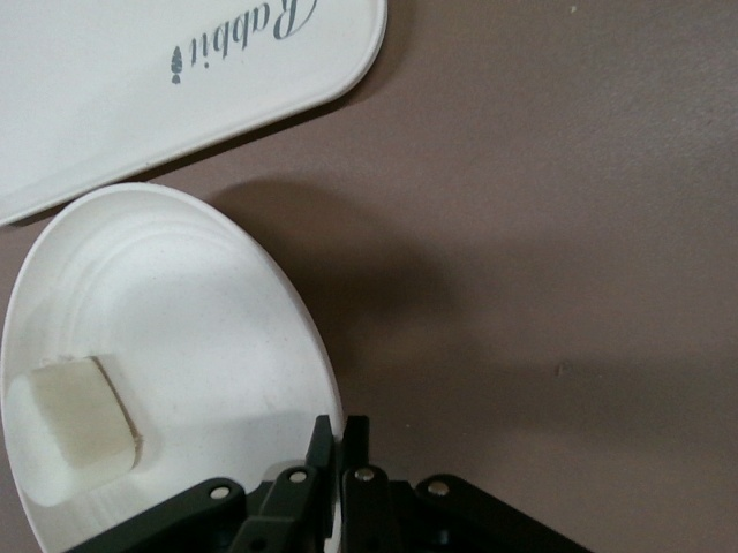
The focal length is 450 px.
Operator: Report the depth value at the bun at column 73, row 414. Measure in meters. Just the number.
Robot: 0.201
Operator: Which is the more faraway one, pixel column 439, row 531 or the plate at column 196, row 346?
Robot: plate at column 196, row 346
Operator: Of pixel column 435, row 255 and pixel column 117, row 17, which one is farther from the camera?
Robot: pixel column 117, row 17
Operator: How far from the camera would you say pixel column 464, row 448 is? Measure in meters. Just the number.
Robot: 0.190
